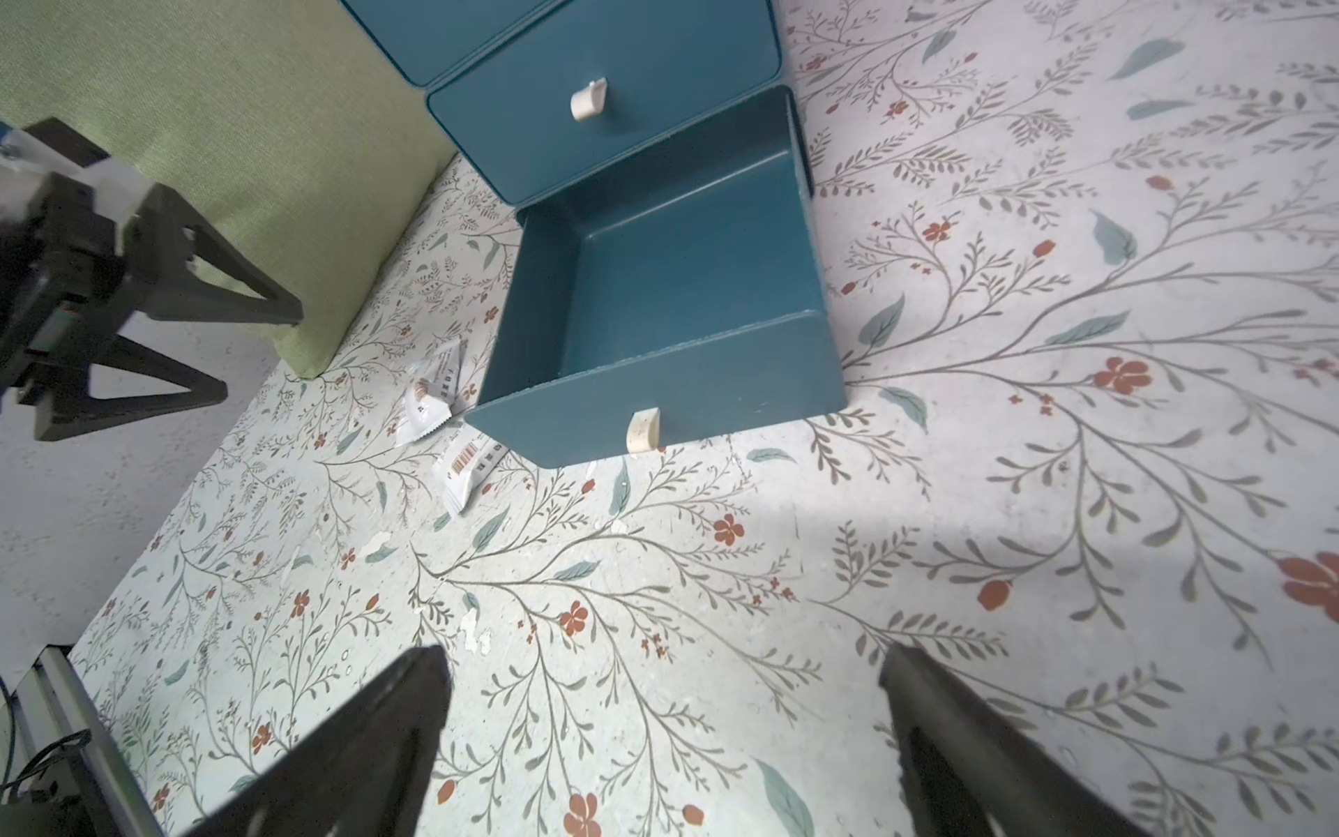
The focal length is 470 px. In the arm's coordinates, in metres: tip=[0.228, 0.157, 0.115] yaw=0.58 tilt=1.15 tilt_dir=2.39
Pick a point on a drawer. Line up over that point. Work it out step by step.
Drawer: pixel (681, 56)
Going straight down, the gripper lands at: (800, 721)
Gap right in the image ≈ 0.011 m (as if seen from straight overhead; perspective puts the point's pixel left of the landing spot)
Gap up in the image ≈ 0.258 m
Image right, in the arm's axes = (cos(yaw), sin(yaw)) = (cos(0.58), sin(0.58)) = (0.836, 0.548)
Image up, in the arm's axes = (-sin(yaw), cos(yaw)) = (-0.548, 0.836)
Move = gap right × image right + gap up × image up = 0.011 × (0.836, 0.548) + 0.258 × (-0.548, 0.836) = (-0.132, 0.222) m
Target = tip + move = (0.228, 0.157) + (-0.132, 0.222) = (0.096, 0.379) m
Distance to move = √((-0.132)² + 0.222²) = 0.258 m
Lined up before moving (within 0.02 m)? 0.258 ≥ 0.02, so no
